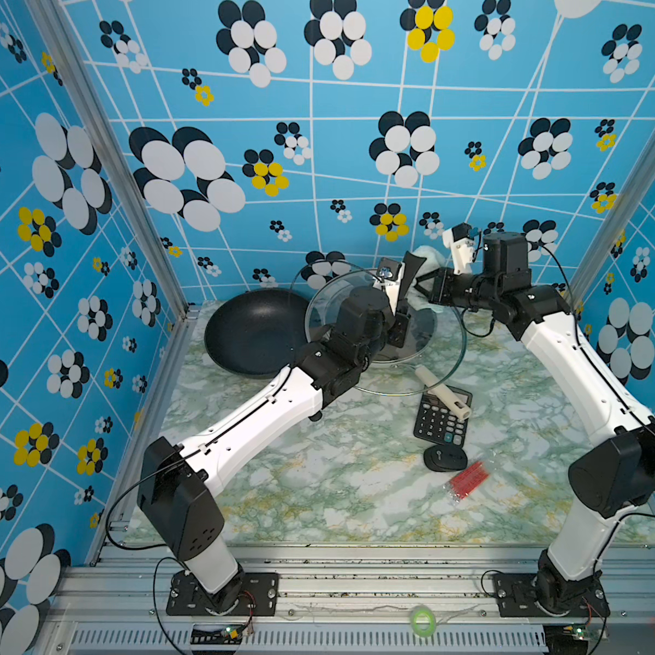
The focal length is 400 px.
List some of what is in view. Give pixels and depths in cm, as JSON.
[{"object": "black calculator", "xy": [438, 412], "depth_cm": 97.5}]
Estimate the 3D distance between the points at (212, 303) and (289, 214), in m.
0.402
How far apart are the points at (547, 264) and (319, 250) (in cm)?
64.7
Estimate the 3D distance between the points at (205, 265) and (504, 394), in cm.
89.3
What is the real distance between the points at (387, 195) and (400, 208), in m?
0.051
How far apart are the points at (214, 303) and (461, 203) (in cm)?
77.3
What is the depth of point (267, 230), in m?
1.067
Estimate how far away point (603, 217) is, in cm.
102.1
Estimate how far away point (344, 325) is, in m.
0.543
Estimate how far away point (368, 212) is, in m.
1.033
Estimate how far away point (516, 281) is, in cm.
61.8
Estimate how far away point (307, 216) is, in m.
1.041
